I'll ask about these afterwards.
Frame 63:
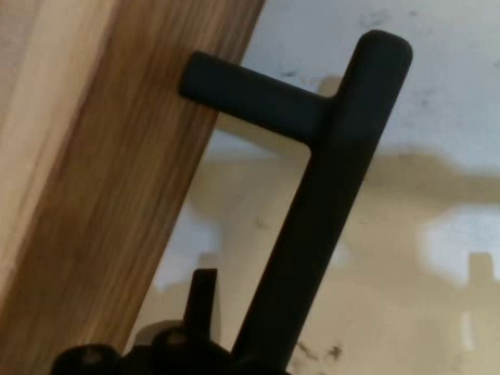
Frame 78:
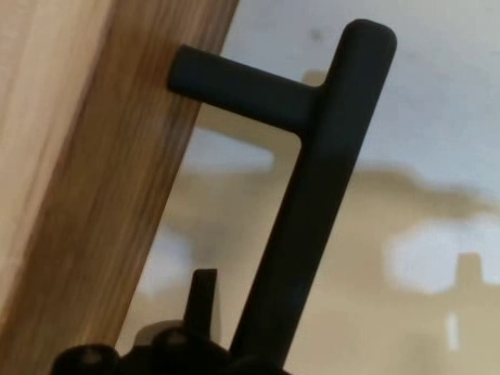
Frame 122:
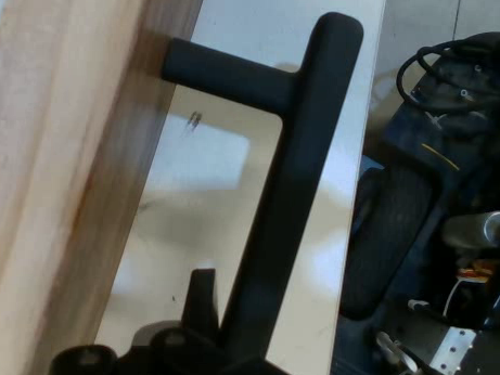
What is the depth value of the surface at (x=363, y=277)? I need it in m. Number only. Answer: 0.921
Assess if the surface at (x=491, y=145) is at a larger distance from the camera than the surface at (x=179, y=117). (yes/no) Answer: yes
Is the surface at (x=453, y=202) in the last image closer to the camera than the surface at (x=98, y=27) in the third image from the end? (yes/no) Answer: no
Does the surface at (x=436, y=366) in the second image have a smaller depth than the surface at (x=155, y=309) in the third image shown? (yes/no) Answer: yes
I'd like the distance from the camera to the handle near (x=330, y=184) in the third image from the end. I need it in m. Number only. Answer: 0.170
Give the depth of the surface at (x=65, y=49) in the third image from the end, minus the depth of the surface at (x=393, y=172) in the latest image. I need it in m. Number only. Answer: -0.803
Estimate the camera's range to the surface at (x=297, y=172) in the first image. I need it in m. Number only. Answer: 0.243
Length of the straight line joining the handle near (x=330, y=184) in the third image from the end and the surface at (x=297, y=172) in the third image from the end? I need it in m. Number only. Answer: 0.073
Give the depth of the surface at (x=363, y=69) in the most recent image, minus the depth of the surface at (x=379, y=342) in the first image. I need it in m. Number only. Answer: 0.105
